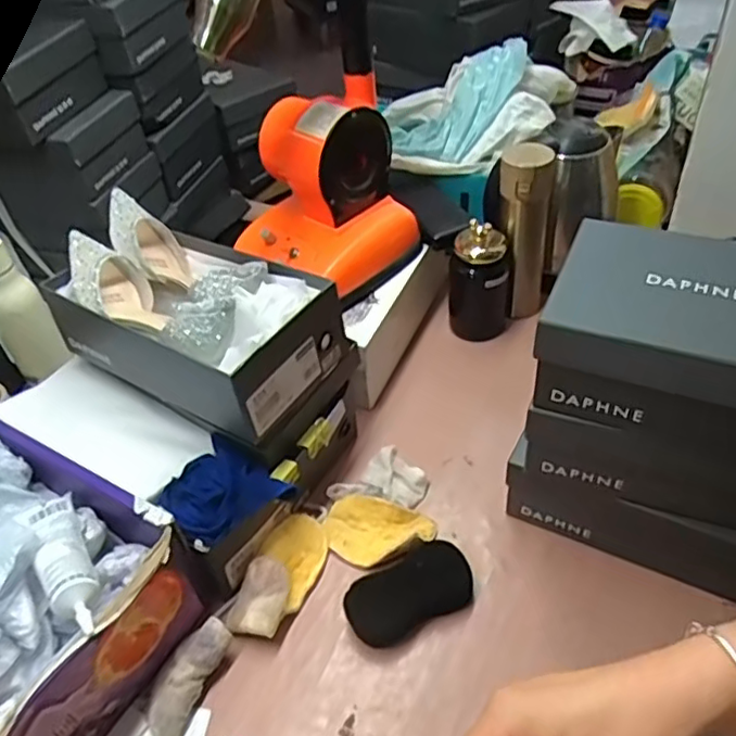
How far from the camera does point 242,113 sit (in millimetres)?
1202

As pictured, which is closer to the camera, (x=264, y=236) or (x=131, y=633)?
(x=131, y=633)

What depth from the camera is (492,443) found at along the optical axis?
0.822m

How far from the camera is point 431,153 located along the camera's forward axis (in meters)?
0.963

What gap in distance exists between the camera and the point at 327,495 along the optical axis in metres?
0.743

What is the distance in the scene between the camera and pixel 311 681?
2.021 feet

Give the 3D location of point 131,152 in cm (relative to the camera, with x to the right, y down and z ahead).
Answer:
(-34.4, -31.4, 96.4)

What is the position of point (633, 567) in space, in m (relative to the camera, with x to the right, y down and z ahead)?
(0.267, 0.200, 0.666)

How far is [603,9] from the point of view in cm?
110.9

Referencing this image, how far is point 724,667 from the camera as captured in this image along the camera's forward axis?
30.5 cm

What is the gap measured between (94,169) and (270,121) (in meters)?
0.263

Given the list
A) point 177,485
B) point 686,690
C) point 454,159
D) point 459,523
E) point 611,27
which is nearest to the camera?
point 686,690

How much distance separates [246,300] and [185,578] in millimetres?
267

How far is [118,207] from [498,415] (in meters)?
0.527

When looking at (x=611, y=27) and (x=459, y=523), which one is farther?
(x=611, y=27)

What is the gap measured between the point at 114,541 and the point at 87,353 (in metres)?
0.214

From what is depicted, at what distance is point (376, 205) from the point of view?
0.878 meters

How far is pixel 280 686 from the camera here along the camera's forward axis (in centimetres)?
61.5

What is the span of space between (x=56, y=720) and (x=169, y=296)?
0.434 metres

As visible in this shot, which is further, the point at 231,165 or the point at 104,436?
the point at 231,165

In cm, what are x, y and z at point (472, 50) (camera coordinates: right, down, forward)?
(16.5, -50.0, 104.3)

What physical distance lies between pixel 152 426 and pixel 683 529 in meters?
0.542

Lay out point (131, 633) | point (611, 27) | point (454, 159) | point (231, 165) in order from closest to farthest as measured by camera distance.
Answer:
point (131, 633), point (454, 159), point (611, 27), point (231, 165)
